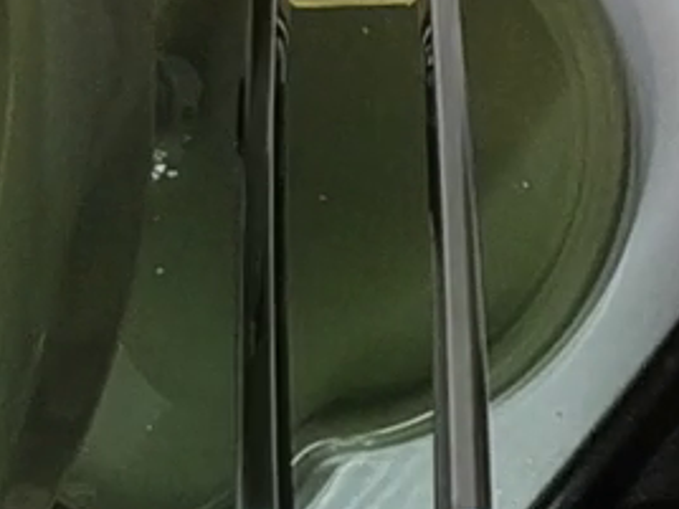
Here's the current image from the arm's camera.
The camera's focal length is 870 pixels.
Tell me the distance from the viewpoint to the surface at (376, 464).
0.234 meters
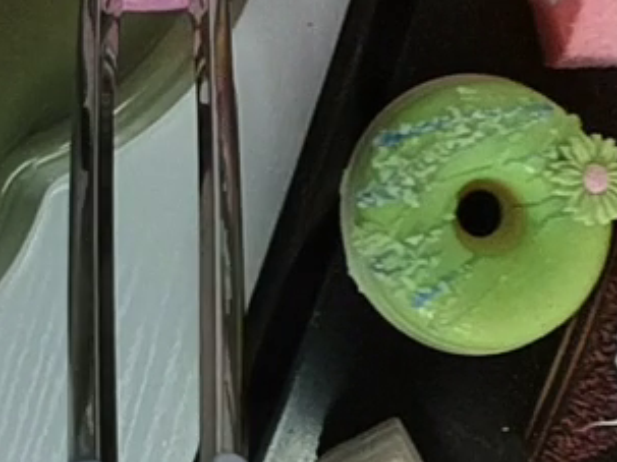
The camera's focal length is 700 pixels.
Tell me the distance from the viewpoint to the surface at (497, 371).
0.189 meters
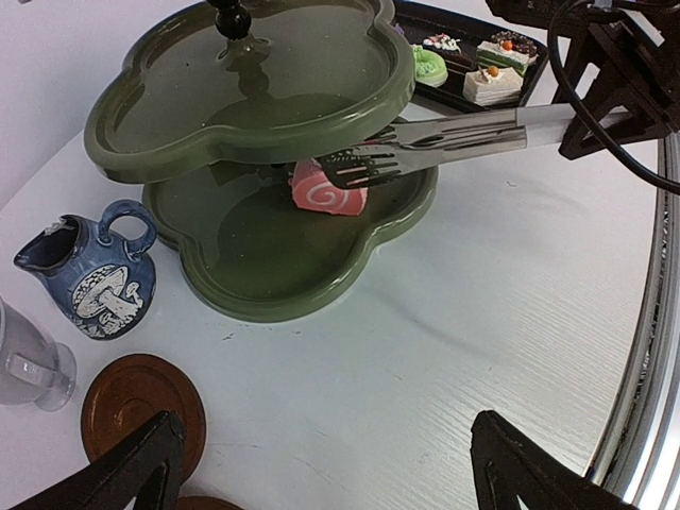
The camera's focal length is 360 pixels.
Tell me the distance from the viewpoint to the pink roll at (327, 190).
0.276 meters
